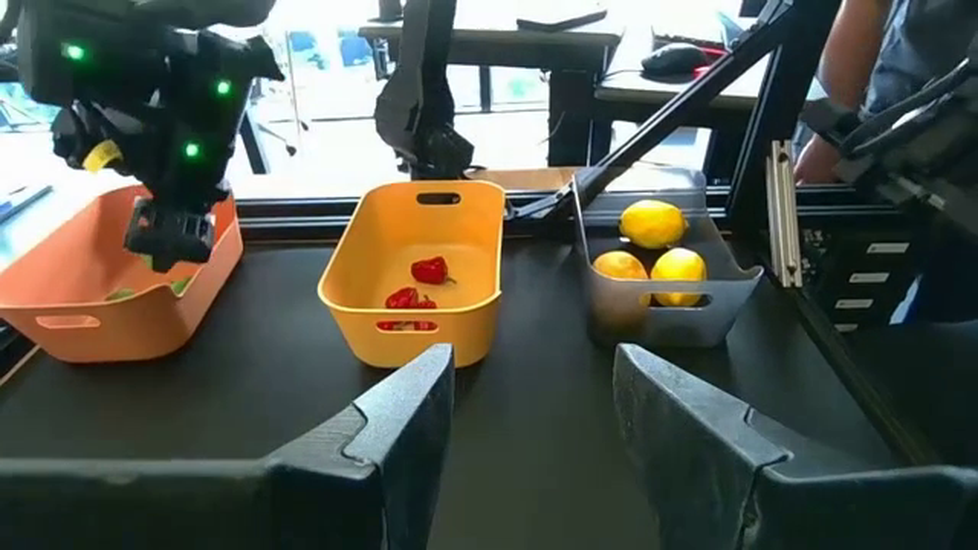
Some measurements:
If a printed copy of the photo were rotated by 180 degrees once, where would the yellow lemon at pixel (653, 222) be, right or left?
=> Left
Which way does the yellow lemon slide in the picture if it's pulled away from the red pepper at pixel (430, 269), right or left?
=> Right
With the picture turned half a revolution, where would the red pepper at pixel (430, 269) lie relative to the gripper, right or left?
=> Right
